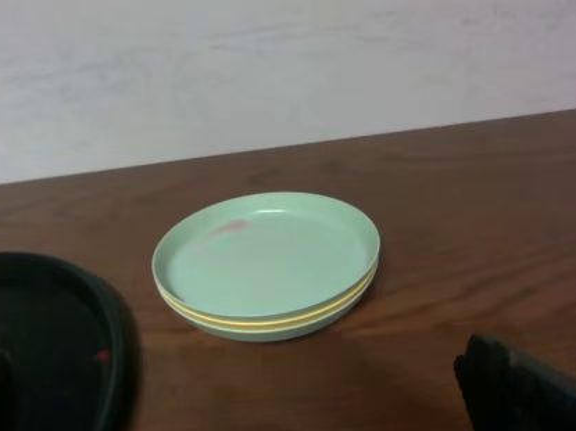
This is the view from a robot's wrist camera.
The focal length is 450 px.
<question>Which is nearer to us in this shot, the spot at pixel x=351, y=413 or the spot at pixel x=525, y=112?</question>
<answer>Depth-wise, of the spot at pixel x=351, y=413 and the spot at pixel x=525, y=112, the nearer is the spot at pixel x=351, y=413.</answer>
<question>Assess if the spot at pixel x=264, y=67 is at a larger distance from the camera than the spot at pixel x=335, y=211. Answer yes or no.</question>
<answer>yes</answer>
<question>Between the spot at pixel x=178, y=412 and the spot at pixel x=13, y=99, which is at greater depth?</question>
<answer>Of the spot at pixel x=178, y=412 and the spot at pixel x=13, y=99, the one sitting further away is the spot at pixel x=13, y=99.</answer>
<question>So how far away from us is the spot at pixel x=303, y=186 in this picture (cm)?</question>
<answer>The spot at pixel x=303, y=186 is at a depth of 51.6 centimetres.</answer>
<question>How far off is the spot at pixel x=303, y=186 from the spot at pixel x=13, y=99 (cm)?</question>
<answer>The Euclidean distance from the spot at pixel x=13, y=99 to the spot at pixel x=303, y=186 measures 38.7 centimetres.</answer>
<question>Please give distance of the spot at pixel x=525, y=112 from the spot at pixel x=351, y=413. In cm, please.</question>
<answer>Straight-line distance, the spot at pixel x=525, y=112 to the spot at pixel x=351, y=413: 51.6 centimetres.</answer>
